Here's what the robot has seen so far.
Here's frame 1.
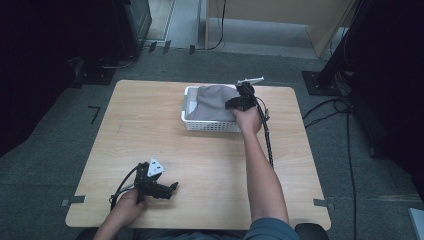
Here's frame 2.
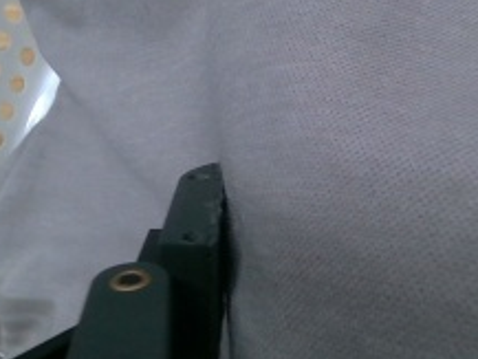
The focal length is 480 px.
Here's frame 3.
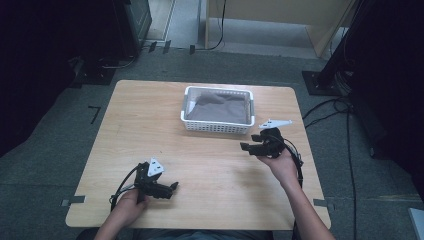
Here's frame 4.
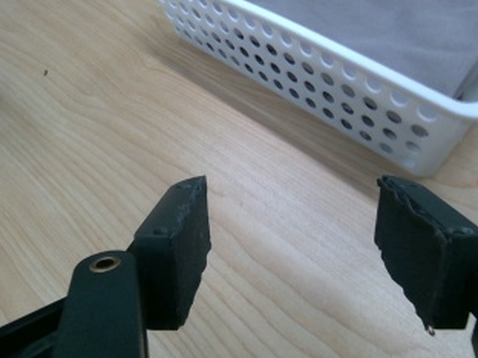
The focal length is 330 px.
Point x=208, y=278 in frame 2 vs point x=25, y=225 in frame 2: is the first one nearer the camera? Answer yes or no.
Yes.
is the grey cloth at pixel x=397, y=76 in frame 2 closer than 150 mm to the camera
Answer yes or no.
Yes.
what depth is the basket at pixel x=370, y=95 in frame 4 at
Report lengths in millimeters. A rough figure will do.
161
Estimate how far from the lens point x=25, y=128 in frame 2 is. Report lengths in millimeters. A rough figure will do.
232
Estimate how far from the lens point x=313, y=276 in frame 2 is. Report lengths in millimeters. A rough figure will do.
67
